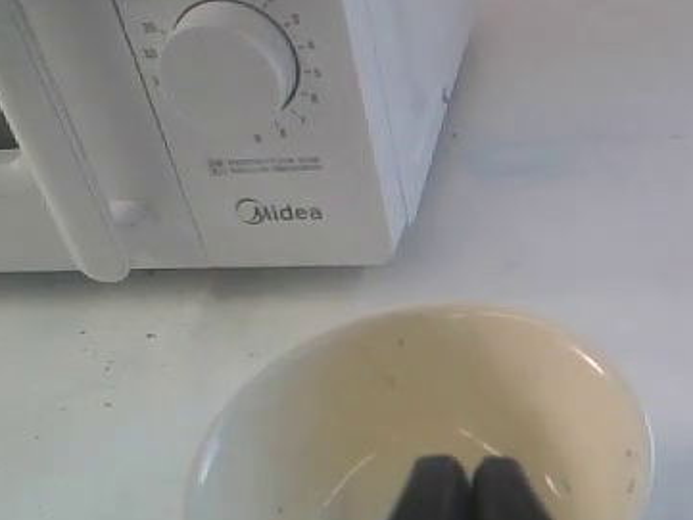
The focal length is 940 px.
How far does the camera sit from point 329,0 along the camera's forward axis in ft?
1.04

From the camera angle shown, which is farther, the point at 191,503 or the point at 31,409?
the point at 31,409

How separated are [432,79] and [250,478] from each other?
9.27 inches

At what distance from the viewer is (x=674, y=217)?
40.6 centimetres

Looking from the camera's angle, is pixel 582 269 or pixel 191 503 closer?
pixel 191 503

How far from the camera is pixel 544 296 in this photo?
378mm

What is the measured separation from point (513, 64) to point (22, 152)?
30.3 cm

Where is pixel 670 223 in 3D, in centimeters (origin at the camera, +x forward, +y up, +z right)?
(40.4, 1.6, 14.2)

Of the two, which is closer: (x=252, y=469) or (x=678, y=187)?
(x=252, y=469)

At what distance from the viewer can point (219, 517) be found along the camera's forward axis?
0.28 meters

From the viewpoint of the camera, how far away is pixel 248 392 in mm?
298

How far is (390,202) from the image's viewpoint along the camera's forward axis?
37.3cm

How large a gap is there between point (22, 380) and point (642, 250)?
0.26 m

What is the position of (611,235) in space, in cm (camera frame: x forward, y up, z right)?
(40.4, 1.1, 11.5)

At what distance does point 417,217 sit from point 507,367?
0.15m

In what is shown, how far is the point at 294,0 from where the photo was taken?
32.0cm

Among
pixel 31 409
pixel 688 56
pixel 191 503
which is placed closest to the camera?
pixel 191 503

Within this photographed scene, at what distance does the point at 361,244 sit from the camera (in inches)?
14.99

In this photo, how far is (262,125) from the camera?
1.133ft

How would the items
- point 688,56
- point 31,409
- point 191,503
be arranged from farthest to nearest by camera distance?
point 688,56, point 31,409, point 191,503

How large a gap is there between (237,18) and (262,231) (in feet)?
0.30

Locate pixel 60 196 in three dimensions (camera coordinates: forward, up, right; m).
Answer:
(0.370, 0.023, -0.106)

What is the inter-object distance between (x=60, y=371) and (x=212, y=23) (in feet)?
0.52
